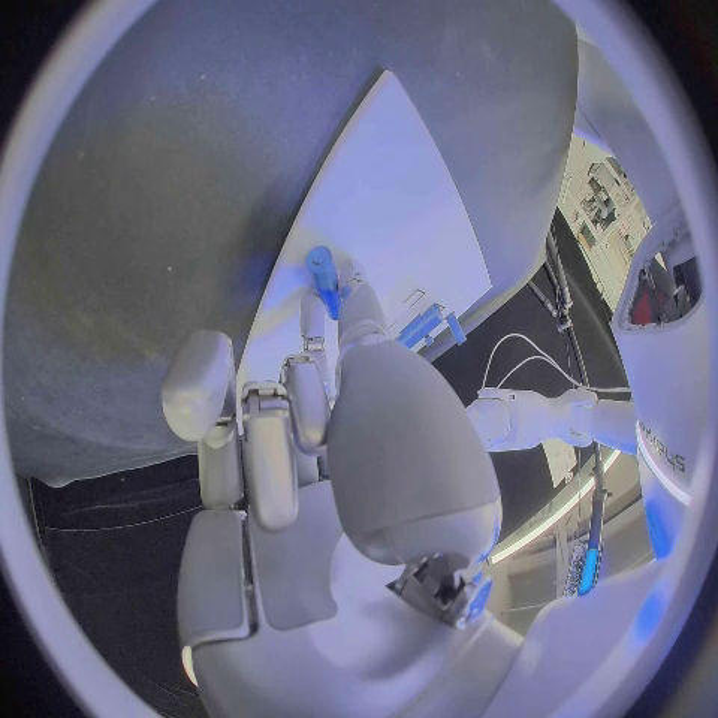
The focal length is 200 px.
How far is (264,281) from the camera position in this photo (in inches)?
4.11

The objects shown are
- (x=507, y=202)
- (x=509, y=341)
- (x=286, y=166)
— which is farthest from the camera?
(x=509, y=341)

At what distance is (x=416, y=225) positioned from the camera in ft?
0.380

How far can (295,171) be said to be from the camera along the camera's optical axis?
0.215ft

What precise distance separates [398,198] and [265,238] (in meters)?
0.070

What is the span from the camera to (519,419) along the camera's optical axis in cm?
31.6

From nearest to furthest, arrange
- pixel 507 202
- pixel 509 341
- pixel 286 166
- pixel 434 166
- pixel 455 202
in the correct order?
pixel 286 166 → pixel 434 166 → pixel 455 202 → pixel 507 202 → pixel 509 341

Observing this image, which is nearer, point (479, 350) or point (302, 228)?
point (302, 228)

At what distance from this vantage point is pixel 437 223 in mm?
122

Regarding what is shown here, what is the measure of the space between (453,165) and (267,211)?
0.343 feet

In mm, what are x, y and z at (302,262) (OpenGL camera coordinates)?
(-26, 41, -102)

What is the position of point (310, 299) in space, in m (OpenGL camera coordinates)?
(-0.025, 0.029, -0.120)

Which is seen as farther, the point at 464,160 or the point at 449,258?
the point at 449,258

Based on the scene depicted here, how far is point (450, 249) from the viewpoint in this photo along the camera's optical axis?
0.511 feet

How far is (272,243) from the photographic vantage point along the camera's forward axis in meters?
0.088

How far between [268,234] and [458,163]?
4.39 inches

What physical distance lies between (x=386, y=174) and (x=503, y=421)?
0.409 metres

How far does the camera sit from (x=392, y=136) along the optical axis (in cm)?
6.4

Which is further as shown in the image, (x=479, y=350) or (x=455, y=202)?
(x=479, y=350)

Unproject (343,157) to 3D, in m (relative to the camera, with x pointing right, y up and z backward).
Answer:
(-0.003, 0.064, -0.066)

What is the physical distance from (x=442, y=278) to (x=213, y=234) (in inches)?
7.85

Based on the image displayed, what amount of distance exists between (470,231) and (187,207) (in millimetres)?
195

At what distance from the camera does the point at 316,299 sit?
121 mm
